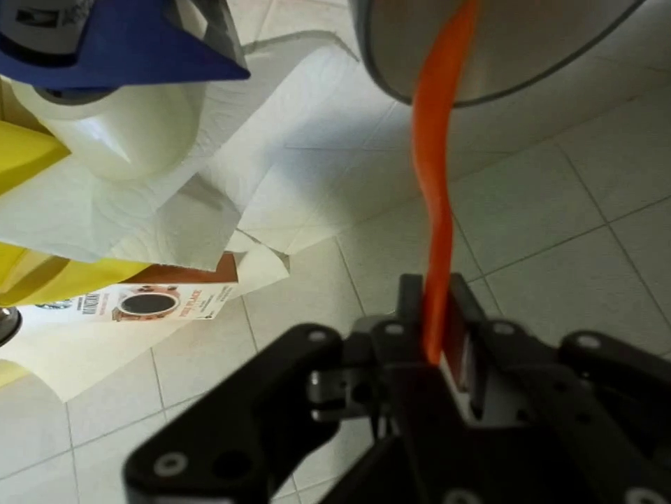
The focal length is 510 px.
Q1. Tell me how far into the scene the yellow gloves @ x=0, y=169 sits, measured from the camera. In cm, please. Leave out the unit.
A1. 22.9

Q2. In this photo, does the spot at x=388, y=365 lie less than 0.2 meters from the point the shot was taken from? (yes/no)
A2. Yes.

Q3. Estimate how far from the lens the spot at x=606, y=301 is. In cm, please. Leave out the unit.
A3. 40.9

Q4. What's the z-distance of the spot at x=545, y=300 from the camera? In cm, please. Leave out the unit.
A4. 42.3

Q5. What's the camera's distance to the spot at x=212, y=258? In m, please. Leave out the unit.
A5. 0.335

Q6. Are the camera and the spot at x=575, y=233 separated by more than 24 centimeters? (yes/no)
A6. Yes.

